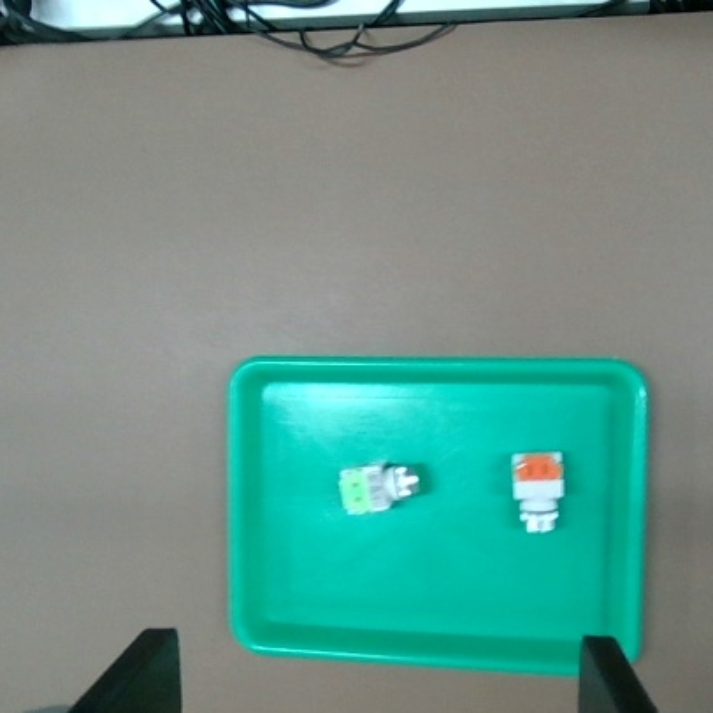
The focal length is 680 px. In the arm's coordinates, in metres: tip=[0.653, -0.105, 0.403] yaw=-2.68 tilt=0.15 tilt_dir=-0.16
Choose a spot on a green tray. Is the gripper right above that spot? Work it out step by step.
Green tray: pixel (439, 578)
Spot straight below the gripper: (471, 491)
Gap right in the image ≈ -0.029 m
Gap up in the image ≈ -0.074 m
Image right, in the arm's axes = (cos(yaw), sin(yaw)) = (cos(-2.68), sin(-2.68)) = (-0.895, -0.445)
Image up, in the arm's axes = (-sin(yaw), cos(yaw)) = (0.445, -0.895)
Move = gap right * image right + gap up * image up = -0.029 * (-0.895, -0.445) + (-0.074) * (0.445, -0.895) = (-0.007, 0.079) m
New position = tip + move = (0.653, -0.105) + (-0.007, 0.079) = (0.646, -0.026) m
Length of the move = sqrt((-0.007)^2 + 0.079^2) = 0.079 m
Lined up (within 0.02 m)? 0.079 >= 0.02, so no
